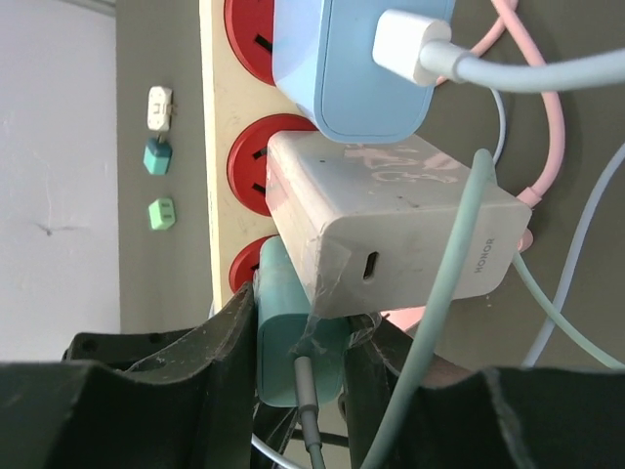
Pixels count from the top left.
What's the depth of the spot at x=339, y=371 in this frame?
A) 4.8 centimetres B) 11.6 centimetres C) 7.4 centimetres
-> B) 11.6 centimetres
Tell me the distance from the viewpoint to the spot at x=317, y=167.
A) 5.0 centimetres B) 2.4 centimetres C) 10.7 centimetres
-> C) 10.7 centimetres
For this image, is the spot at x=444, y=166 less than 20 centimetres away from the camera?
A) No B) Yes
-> B) Yes
